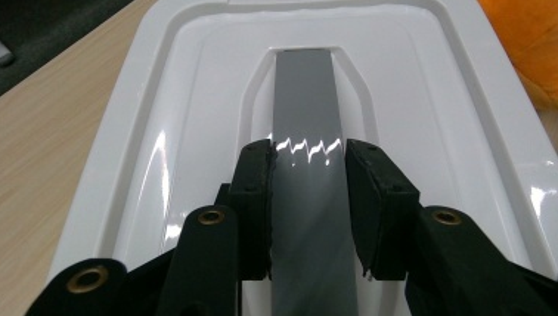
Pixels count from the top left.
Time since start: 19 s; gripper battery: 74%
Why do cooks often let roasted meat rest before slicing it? Resting helps the meat keep more of its juices when it is cut.
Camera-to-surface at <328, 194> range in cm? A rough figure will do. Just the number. 10
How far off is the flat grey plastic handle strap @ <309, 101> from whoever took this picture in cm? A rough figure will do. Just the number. 14
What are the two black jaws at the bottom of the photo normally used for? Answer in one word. Gripping
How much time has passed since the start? 19 seconds
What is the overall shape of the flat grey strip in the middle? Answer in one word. Rectangular
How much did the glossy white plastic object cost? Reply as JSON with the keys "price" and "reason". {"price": null, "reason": "The photo can't show what it cost."}
